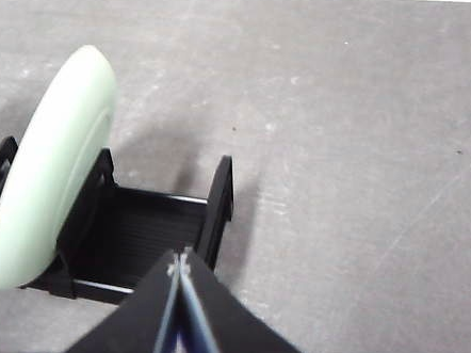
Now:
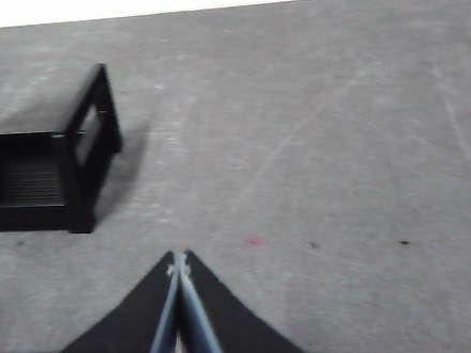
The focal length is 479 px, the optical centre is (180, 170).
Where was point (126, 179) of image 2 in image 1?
[236, 263]
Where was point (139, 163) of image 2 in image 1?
[249, 241]
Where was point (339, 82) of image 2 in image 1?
[460, 161]
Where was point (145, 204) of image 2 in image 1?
[255, 300]
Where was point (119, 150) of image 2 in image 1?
[230, 220]
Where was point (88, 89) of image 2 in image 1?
[218, 199]
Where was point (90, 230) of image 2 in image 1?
hidden
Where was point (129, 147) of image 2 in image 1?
[239, 216]
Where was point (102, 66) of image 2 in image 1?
[229, 160]
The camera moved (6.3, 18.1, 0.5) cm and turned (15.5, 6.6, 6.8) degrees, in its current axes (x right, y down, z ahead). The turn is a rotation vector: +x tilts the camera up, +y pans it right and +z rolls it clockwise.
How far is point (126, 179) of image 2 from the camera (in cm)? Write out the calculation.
Match in image 1: (236, 263)
Lens distortion: small
With the camera's turn undone = (236, 263) rotated by (-15.5, -6.6, -6.8) degrees = (203, 402)
Shift in y = 402 - 179 = 223 px
Pixels from centre = 402 - 170 = 232 px
Depth = (focal length × move down - pixels from centre × move ahead) / shift = (479 × 18.1 - 232 × 0.5) / 223 = (8669.9 - 116) / 223 = 8553.9 / 223 = 38.4 cm
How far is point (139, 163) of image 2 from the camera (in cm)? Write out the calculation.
Match in image 1: (249, 241)
Lens distortion: small
With the camera's turn undone = (249, 241) rotated by (-15.5, -6.6, -6.8) degrees = (213, 374)
Shift in y = 374 - 163 = 211 px
Pixels from centre = 374 - 170 = 204 px
Depth = (focal length × move down - pixels from centre × move ahead) / shift = (479 × 18.1 - 204 × 0.5) / 211 = (8669.9 - 102) / 211 = 8567.9 / 211 = 40.6 cm
